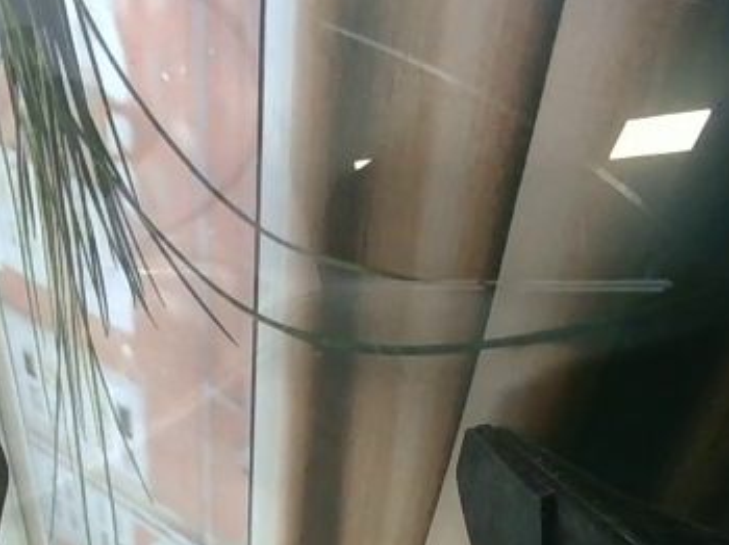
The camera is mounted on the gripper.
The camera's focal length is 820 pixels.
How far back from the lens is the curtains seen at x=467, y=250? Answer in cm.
About 14.3 centimetres.
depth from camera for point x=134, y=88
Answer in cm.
About 16.9 centimetres.
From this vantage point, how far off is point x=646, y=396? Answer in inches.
About 5.4 inches.
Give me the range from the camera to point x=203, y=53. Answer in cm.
About 15.5 centimetres.
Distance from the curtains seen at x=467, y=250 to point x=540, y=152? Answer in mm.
About 22 millimetres.
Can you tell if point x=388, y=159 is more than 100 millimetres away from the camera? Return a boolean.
True
